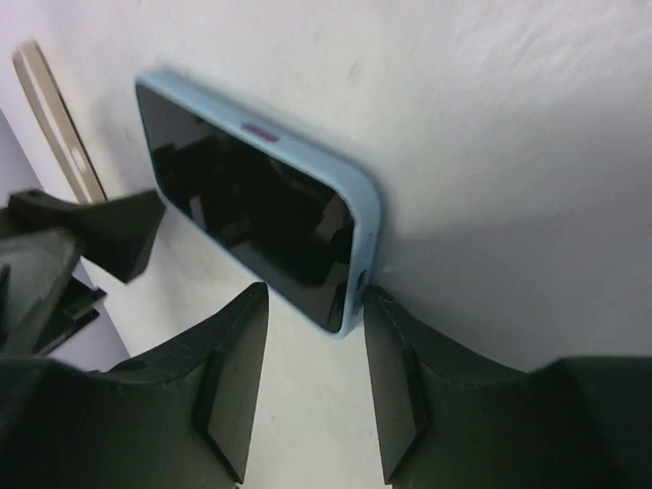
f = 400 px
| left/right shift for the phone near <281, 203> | Left by 1.2 centimetres |
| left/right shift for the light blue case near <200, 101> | Left by 4.7 centimetres |
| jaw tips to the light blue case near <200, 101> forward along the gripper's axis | 6.7 centimetres |
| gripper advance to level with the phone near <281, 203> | 2.2 centimetres |
